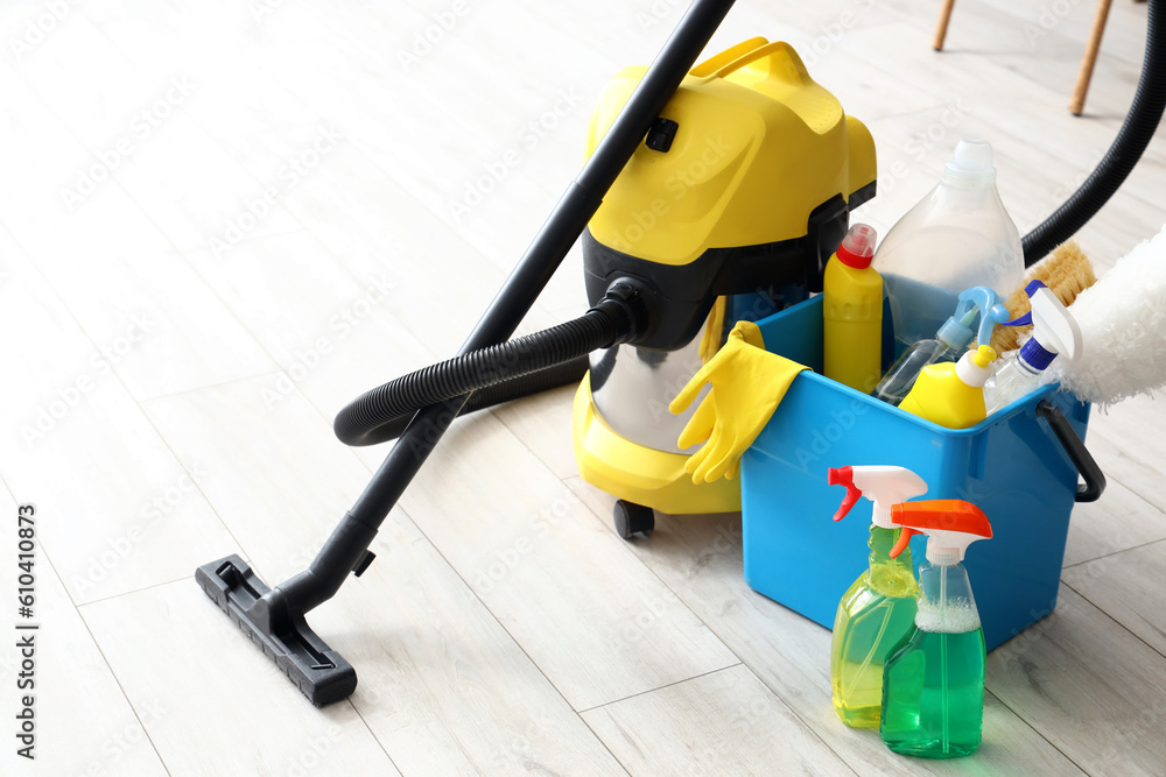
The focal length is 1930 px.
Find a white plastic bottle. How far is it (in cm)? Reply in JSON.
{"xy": [949, 245], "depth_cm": 190.8}
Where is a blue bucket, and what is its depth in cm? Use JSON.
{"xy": [941, 457], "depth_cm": 174.5}
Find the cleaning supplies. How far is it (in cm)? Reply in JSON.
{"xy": [871, 595], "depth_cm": 178.0}
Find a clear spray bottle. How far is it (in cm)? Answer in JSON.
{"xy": [938, 640], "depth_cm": 173.9}
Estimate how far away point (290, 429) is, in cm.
230.1
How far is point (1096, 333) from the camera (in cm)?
175.4
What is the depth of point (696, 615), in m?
1.996
